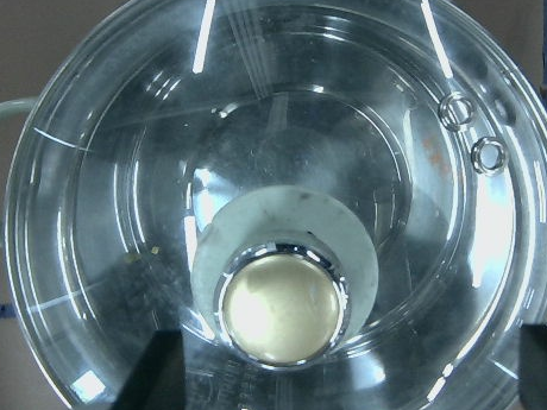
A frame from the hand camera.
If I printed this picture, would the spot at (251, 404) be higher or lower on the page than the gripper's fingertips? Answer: lower
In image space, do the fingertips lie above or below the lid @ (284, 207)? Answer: below
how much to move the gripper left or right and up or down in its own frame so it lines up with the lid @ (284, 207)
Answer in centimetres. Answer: 2.0 centimetres left, 2.9 centimetres up
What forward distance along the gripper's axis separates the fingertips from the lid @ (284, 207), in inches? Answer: 1.5 inches
